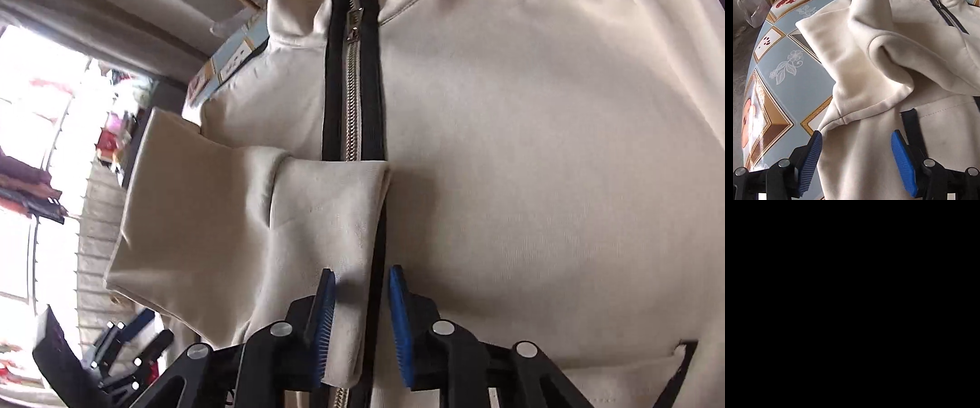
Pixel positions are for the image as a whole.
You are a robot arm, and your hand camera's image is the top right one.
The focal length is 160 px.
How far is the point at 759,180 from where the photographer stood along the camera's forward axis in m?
0.064

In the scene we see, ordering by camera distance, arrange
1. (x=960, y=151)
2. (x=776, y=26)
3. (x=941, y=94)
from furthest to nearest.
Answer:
1. (x=776, y=26)
2. (x=941, y=94)
3. (x=960, y=151)

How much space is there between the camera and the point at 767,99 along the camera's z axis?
17.3 centimetres

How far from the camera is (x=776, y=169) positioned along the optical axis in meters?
0.069

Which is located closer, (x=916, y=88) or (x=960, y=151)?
(x=960, y=151)

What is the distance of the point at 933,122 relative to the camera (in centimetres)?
14.5

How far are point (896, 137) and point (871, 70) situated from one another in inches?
2.92

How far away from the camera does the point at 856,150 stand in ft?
0.433

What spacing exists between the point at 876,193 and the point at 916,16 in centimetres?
27.5

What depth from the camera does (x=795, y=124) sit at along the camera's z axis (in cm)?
15.6

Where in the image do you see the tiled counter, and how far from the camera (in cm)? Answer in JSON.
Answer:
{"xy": [772, 76], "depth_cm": 18.8}

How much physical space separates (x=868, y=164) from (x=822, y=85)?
10.3cm

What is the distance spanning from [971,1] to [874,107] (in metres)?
0.481

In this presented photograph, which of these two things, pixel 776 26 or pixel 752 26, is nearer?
pixel 776 26

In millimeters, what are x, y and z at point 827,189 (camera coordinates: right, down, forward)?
(-26, 79, 119)

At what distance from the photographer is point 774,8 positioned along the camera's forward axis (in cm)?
29.6

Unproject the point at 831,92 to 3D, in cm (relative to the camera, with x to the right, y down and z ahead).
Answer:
(-2.8, -0.9, 17.5)

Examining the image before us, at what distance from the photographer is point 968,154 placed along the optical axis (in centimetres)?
12.1
